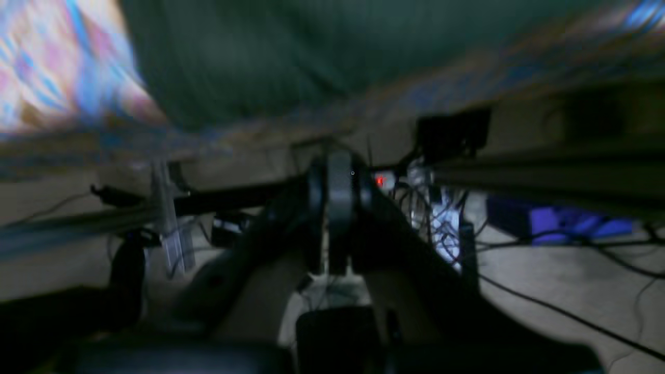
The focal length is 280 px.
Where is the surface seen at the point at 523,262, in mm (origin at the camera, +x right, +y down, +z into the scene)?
(443, 173, 669)

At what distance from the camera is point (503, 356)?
0.137ft

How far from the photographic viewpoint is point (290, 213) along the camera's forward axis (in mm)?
87

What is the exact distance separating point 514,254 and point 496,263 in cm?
4.6

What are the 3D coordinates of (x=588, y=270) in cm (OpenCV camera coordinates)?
(58.2, 18.6, 64.7)

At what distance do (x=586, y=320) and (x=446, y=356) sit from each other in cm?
88.8

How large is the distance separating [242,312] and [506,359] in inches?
1.90

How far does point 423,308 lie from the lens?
0.061 m

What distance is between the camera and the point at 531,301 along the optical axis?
67.4 centimetres

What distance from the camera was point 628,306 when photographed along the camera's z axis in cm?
64.2

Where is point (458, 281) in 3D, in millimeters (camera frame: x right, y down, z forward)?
(28, 21, 65)

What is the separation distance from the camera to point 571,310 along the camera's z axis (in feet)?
2.171

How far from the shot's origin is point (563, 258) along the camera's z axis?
65.4 centimetres

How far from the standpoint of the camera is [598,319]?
0.654m

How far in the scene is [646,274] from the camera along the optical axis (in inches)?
24.72

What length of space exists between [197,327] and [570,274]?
0.849 meters
